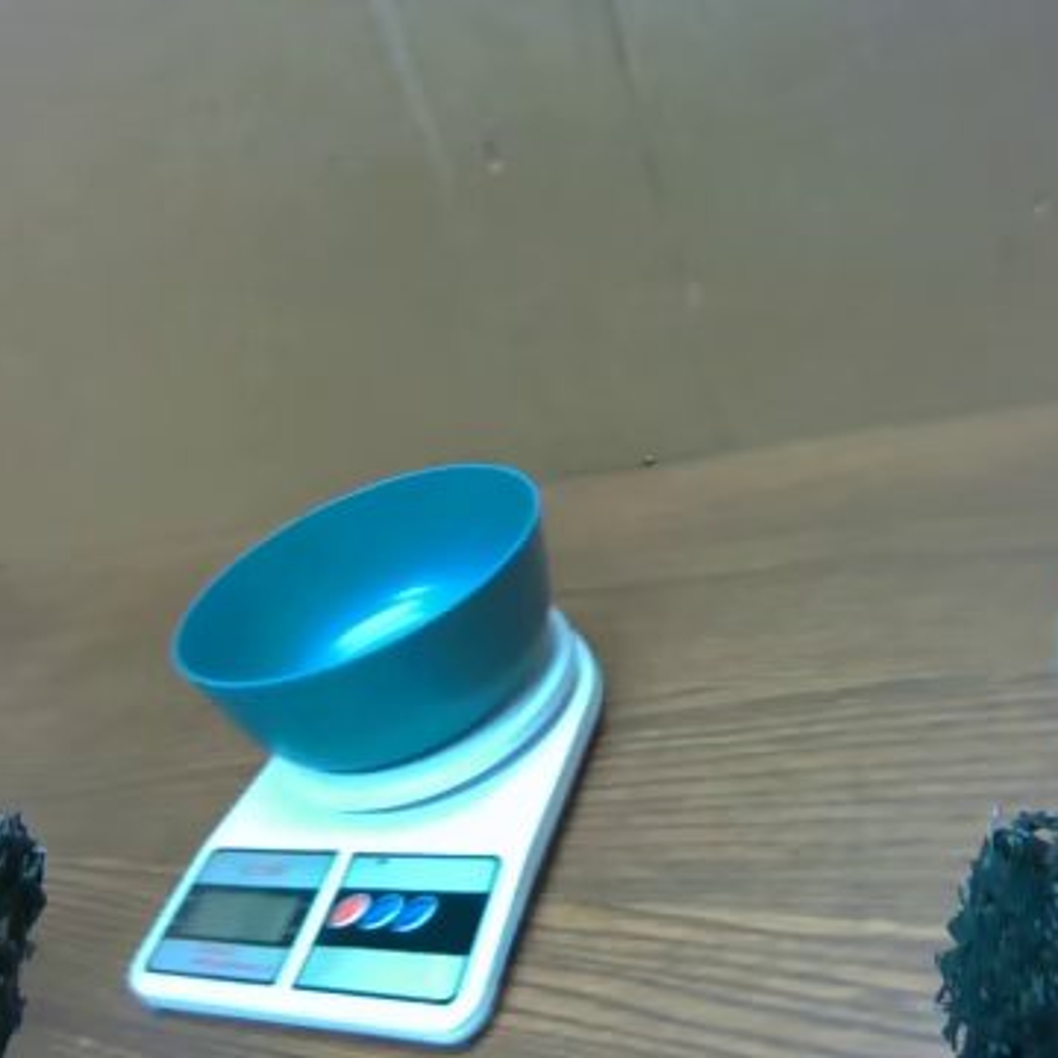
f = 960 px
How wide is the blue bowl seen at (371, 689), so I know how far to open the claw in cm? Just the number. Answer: 13.8
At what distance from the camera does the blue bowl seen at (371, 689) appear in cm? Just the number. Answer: 34.6
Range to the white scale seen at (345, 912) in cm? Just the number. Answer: 34.9
